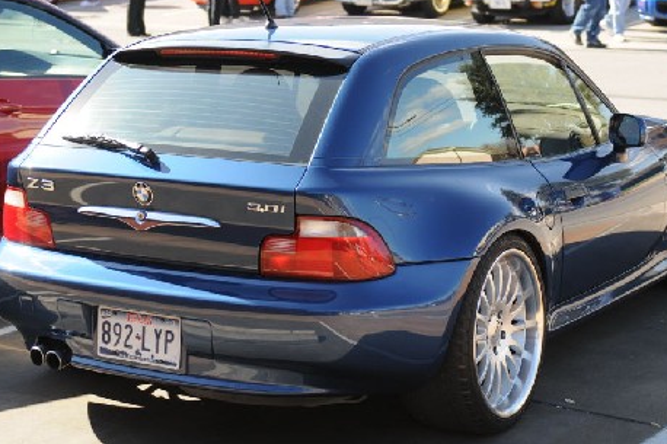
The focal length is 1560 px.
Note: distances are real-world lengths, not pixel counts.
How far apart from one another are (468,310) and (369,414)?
0.77 meters

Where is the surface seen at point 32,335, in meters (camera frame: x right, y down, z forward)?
(-1.10, 0.42, 5.72)

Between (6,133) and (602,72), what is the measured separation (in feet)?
34.7

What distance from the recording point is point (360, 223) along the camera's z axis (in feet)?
16.9

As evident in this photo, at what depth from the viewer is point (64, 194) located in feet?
18.4

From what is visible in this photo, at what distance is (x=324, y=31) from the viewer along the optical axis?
19.8 ft

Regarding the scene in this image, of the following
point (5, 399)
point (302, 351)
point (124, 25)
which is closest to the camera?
point (302, 351)

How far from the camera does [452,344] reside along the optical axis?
212 inches

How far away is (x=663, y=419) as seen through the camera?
578 cm

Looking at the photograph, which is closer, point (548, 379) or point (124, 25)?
point (548, 379)

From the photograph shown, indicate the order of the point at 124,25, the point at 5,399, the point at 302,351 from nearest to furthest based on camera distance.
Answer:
the point at 302,351
the point at 5,399
the point at 124,25

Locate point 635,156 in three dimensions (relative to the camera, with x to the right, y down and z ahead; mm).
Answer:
(1340, -291, 6894)

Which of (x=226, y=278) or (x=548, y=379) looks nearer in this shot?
(x=226, y=278)

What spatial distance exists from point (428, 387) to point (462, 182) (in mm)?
740

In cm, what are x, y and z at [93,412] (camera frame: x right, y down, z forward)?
(-92, 73, 600)

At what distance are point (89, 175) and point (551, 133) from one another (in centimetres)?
195

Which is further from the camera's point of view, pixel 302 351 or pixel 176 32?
pixel 176 32

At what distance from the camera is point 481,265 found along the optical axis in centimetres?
546

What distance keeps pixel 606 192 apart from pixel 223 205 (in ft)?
6.55

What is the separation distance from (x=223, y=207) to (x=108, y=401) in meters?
1.29

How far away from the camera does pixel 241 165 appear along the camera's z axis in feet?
17.3

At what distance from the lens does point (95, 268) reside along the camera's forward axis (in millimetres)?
5449

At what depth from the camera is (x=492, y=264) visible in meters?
5.52
